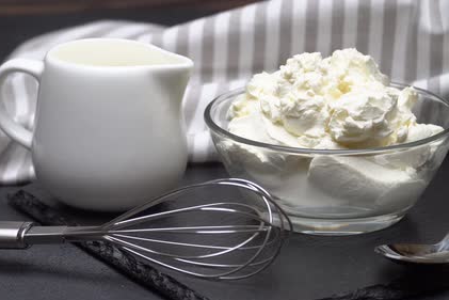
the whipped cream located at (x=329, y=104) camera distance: 77.0 cm
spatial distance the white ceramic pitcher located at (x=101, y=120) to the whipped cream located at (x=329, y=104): 12.9 cm
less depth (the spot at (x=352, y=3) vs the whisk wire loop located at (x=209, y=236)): The whisk wire loop located at (x=209, y=236)
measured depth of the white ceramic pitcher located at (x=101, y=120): 80.3 cm
